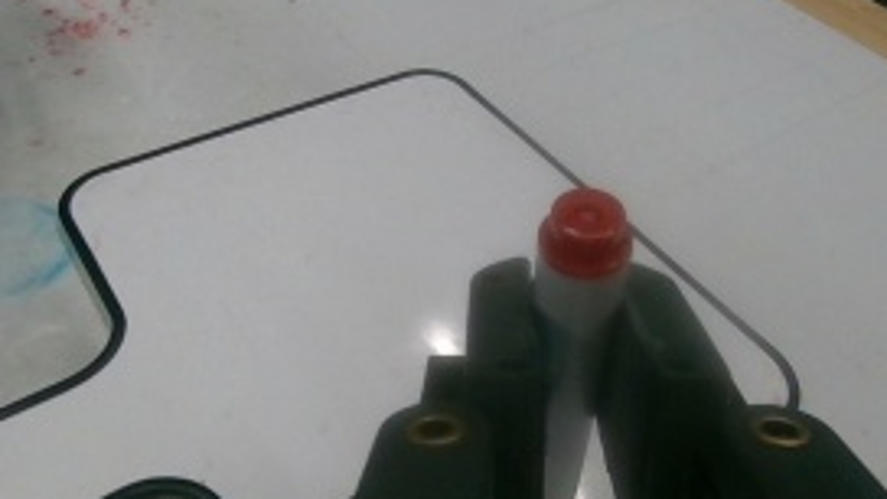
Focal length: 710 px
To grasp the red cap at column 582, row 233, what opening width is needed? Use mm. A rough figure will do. roughly 11 mm
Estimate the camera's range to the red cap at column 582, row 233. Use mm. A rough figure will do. roughly 83 mm
